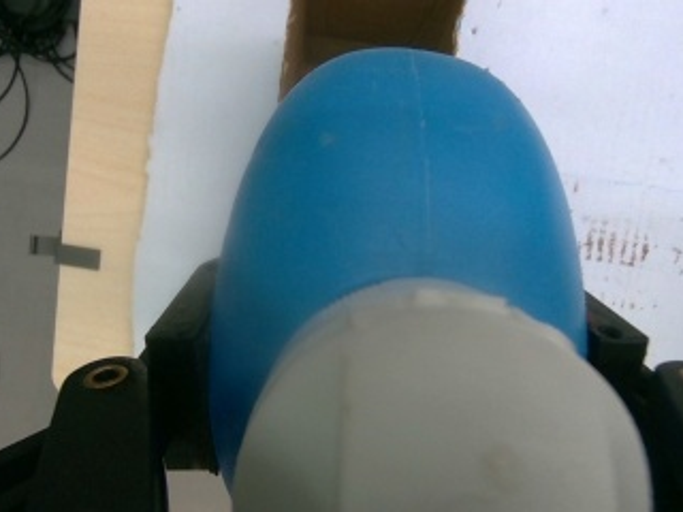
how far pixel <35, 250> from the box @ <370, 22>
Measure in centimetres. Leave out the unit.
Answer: 39.9
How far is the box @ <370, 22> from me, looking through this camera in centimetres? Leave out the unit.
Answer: 36.9
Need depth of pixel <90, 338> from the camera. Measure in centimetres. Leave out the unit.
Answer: 46.4
